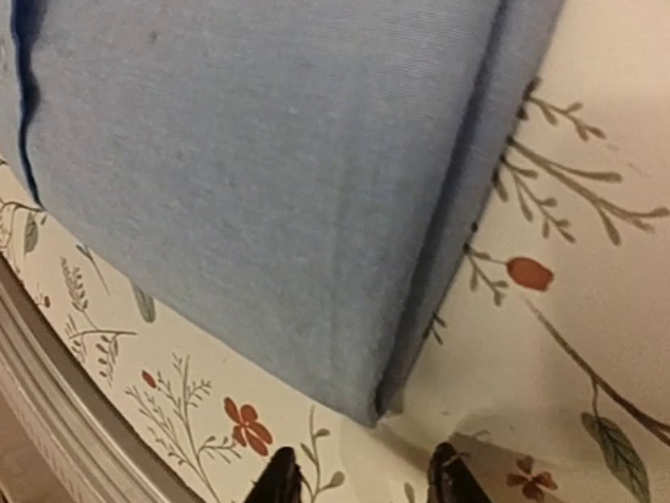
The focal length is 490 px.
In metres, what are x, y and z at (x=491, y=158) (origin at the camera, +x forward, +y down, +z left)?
(0.074, -0.015, -0.025)

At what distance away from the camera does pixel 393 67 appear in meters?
0.069

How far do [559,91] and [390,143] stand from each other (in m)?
0.029

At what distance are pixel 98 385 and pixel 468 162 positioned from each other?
0.188 m

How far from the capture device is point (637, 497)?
0.248 feet

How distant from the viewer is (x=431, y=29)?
6.4 cm

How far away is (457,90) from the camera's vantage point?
0.066 meters

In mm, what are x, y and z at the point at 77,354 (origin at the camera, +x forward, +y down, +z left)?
(200, 48, 117)

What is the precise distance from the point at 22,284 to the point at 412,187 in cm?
24.2

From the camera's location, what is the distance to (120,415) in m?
0.191

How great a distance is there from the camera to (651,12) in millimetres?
57

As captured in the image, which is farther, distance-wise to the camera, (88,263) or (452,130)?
(88,263)

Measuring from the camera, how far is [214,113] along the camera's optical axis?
0.291 ft

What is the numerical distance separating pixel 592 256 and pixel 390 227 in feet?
0.111

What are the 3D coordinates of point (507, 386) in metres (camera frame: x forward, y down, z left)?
(0.087, 0.026, -0.032)

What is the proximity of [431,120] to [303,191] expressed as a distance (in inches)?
1.01

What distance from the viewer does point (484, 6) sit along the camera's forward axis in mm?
60

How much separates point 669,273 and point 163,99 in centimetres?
10.0

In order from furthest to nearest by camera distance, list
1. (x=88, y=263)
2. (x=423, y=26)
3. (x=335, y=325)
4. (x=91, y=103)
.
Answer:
(x=88, y=263) > (x=91, y=103) > (x=335, y=325) > (x=423, y=26)

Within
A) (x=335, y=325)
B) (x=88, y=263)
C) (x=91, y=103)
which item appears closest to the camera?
(x=335, y=325)

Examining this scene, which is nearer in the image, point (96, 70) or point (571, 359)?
point (571, 359)

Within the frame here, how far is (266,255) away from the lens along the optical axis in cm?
9.1

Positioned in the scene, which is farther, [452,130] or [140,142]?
[140,142]
